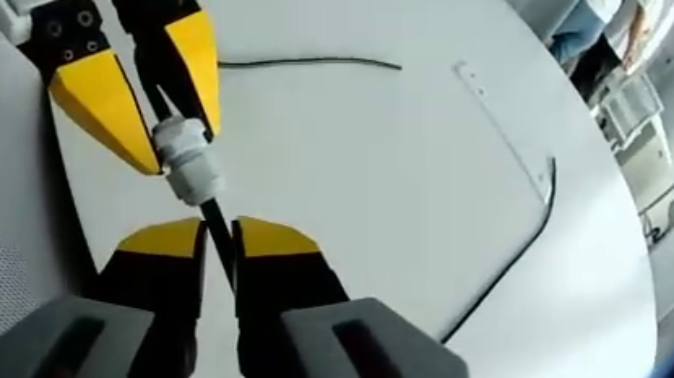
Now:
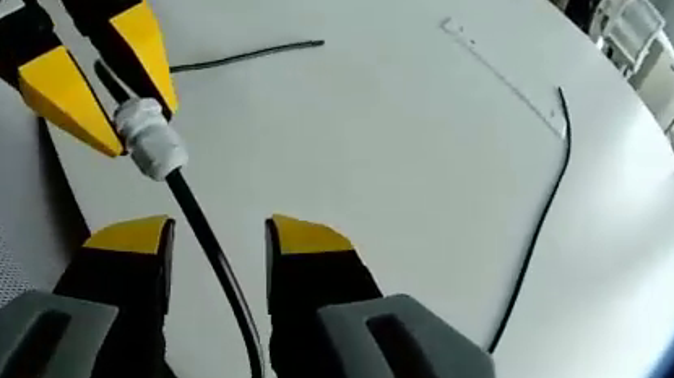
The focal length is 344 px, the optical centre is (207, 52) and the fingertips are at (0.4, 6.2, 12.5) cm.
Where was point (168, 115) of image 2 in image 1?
[209, 138]
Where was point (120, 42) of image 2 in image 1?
[173, 54]
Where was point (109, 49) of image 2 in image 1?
[159, 58]
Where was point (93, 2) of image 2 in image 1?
[148, 2]
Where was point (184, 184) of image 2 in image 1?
[218, 211]
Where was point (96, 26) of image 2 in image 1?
[148, 30]
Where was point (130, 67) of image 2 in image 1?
[179, 82]
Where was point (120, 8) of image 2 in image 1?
[178, 15]
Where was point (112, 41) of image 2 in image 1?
[164, 50]
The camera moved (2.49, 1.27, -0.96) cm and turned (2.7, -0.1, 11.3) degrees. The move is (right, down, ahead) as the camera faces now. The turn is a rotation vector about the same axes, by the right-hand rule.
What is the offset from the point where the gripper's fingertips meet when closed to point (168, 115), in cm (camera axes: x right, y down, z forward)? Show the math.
In image 1: (209, 138)
Lens distortion: small
With the camera's turn undone = (209, 138) rotated by (-2.7, 0.1, -11.3) degrees = (228, 153)
Shift in x = 228 - 168 = 60 px
Pixels from centre = 228 - 207 = 21 px
Depth = (focal length * move right - pixels from centre * move ahead) / shift = (344 * 2.49 - 21 * (-0.96)) / 60 = (856.56 - (-20.16)) / 60 = 876.72 / 60 = 14.6 cm
Right of the camera = (x - centre x) * depth / focal length = (168 - 207) * 14.6 / 344 = -1.7 cm
Down from the camera = (y - centre y) * depth / focal length = (115 - 52) * 14.6 / 344 = 2.7 cm
From the fingertips = (right, down, depth) - fingertips = (-1.7, 2.7, 14.6) - (0.4, 6.2, 12.5) = (-2.1, -3.5, 2.1) cm
Is that point where the fingertips would close? no
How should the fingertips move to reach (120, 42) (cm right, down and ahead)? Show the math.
In image 1: (173, 54)
Lens distortion: small
With the camera's turn undone = (173, 54) rotated by (-2.7, 0.1, -11.3) degrees = (176, 77)
Shift in x = 176 - 120 = 56 px
Pixels from centre = 176 - 207 = -31 px
Depth = (focal length * move right - pixels from centre * move ahead) / shift = (344 * 2.49 - (-31) * (-0.96)) / 56 = (856.56 - 29.76) / 56 = 826.8 / 56 = 14.8 cm
Right of the camera = (x - centre x) * depth / focal length = (120 - 207) * 14.8 / 344 = -3.7 cm
Down from the camera = (y - centre y) * depth / focal length = (42 - 52) * 14.8 / 344 = -0.4 cm
From the fingertips = (right, down, depth) - fingertips = (-3.7, -0.4, 14.8) - (0.4, 6.2, 12.5) = (-4.1, -6.6, 2.3) cm
Is that point where the fingertips would close? no
